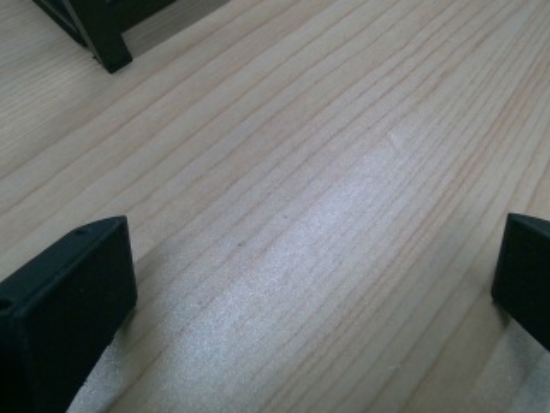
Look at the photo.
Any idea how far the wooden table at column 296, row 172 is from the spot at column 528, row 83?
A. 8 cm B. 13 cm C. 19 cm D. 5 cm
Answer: B
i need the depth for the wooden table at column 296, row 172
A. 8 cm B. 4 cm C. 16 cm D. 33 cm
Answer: C
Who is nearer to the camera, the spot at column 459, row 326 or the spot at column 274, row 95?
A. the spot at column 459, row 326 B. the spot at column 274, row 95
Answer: A
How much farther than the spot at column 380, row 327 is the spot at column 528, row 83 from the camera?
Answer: 5 cm
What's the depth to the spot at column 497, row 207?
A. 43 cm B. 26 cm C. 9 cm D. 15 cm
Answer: D
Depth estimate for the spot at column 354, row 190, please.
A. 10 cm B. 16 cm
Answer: B
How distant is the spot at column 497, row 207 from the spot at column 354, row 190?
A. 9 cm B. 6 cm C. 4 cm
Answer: B
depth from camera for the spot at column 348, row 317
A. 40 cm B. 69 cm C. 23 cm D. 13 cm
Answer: D
